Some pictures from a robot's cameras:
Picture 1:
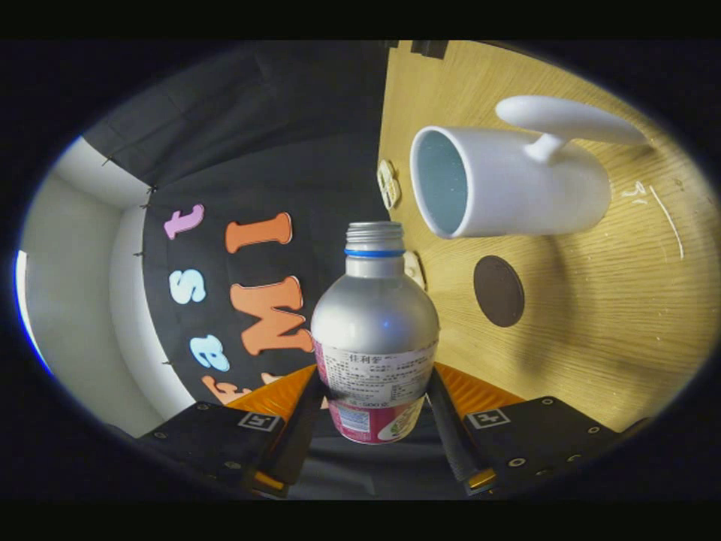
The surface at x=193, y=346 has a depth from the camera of 89.7 cm.
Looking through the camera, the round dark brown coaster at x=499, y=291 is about 22.0 cm away.
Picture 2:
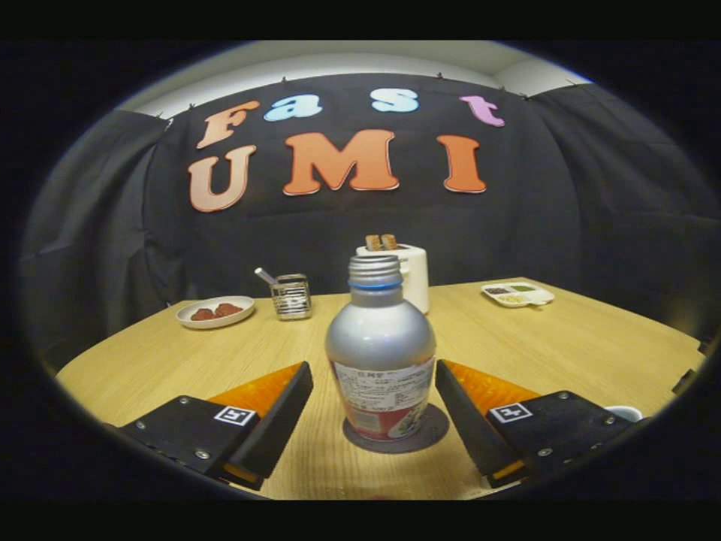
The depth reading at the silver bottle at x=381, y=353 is 11.6 cm.
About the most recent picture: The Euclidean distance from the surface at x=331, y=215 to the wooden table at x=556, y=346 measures 72.3 cm.
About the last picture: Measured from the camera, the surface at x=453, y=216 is 77.6 cm away.
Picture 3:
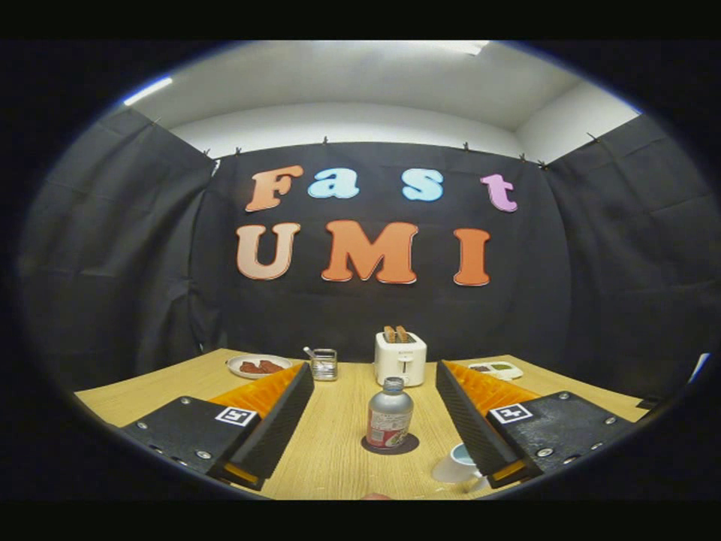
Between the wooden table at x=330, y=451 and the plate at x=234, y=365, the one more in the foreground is the wooden table.
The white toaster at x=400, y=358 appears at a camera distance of 59.1 cm.
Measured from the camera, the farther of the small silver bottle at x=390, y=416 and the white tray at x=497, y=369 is the white tray.
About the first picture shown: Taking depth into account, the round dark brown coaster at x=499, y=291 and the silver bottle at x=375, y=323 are 18.3 cm apart.
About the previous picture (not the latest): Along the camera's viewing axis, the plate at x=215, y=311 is 54.7 cm out.
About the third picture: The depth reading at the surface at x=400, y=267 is 96.3 cm.
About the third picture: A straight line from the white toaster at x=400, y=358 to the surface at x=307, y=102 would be 208.8 cm long.
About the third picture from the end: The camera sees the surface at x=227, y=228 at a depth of 92.0 cm.
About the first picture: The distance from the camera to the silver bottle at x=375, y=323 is 9.6 cm.
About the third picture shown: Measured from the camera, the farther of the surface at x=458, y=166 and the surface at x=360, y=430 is the surface at x=458, y=166.
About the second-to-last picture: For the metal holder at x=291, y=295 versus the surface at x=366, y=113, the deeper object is the surface at x=366, y=113.
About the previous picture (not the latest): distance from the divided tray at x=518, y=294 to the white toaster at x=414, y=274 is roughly 29.2 cm
